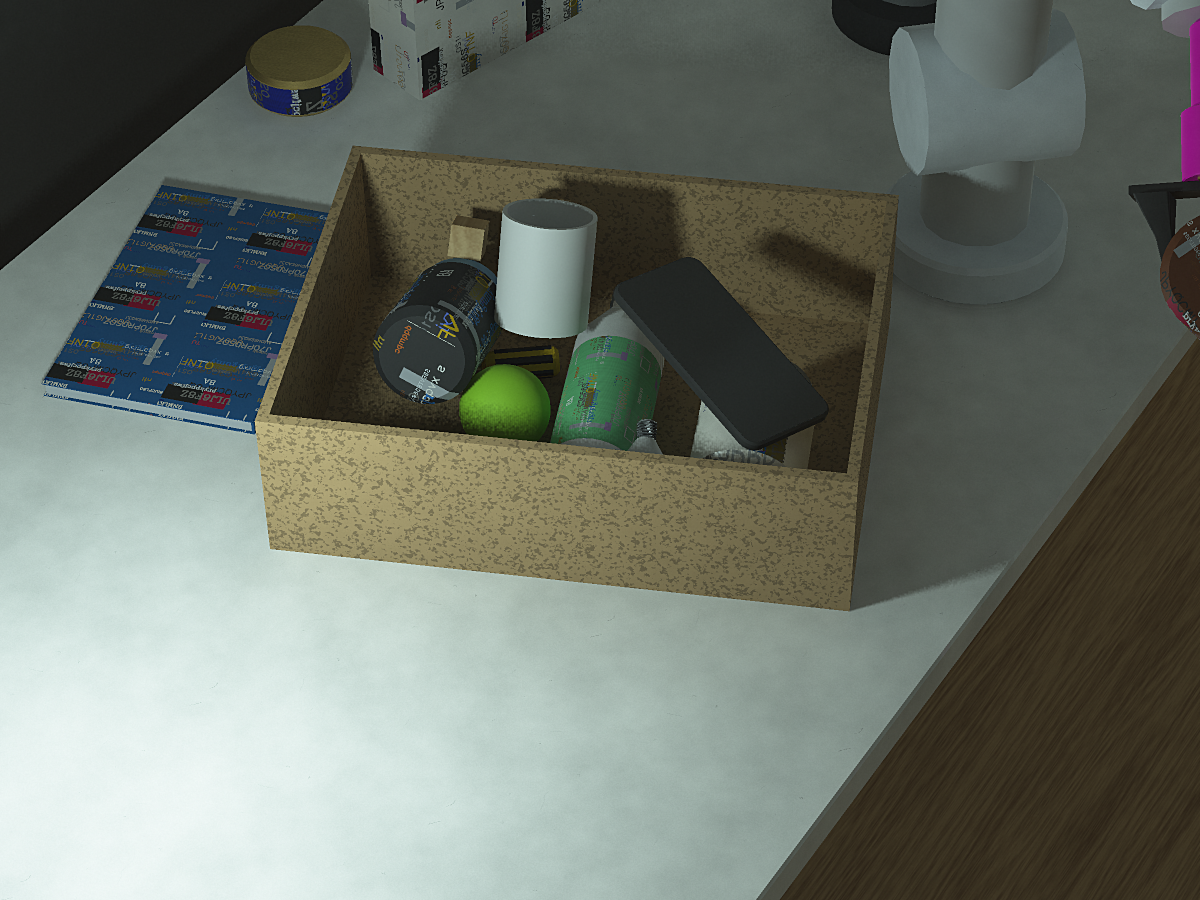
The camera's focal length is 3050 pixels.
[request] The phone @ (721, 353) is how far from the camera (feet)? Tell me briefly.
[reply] 6.8 ft.
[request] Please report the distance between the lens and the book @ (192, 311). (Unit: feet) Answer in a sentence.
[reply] I'd say 7.4 ft.
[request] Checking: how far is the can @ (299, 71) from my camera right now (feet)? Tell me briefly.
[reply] Approximately 8.0 ft.
